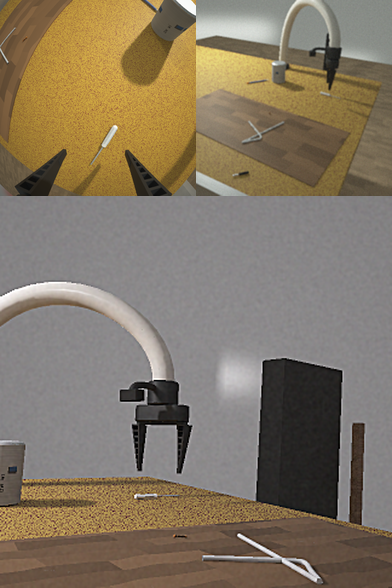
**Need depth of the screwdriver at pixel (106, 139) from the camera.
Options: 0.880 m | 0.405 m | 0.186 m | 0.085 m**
0.186 m

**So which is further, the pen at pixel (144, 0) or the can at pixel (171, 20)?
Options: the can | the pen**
the pen

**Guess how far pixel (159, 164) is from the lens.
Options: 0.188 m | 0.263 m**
0.188 m

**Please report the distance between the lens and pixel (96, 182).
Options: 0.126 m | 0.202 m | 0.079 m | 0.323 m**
0.202 m

